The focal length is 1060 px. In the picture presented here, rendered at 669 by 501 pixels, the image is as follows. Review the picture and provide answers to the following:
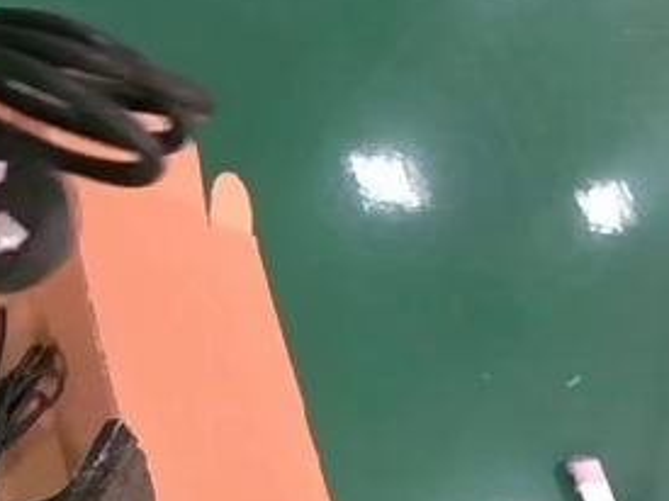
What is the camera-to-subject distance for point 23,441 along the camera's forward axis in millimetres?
488

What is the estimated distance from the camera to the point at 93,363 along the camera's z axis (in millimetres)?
489

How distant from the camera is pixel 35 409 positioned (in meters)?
0.491

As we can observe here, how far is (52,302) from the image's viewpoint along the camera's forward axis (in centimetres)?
51.9
